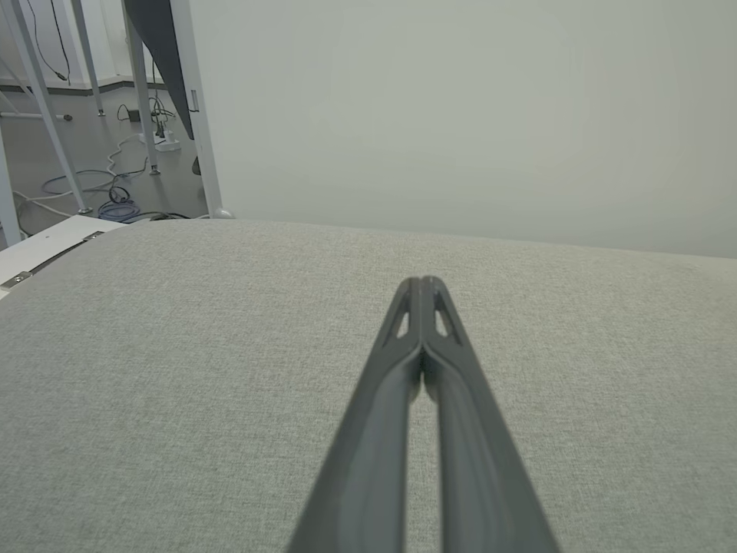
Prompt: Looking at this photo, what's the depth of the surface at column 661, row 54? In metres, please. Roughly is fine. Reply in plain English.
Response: The estimated depth of the surface at column 661, row 54 from the camera is 0.49 m.

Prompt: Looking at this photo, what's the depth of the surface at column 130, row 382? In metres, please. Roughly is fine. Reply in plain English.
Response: The estimated depth of the surface at column 130, row 382 from the camera is 0.26 m.

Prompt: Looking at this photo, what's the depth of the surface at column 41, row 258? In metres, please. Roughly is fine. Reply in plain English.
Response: The estimated depth of the surface at column 41, row 258 from the camera is 0.73 m.

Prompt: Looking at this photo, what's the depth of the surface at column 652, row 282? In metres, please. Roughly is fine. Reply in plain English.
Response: The estimated depth of the surface at column 652, row 282 from the camera is 0.38 m.

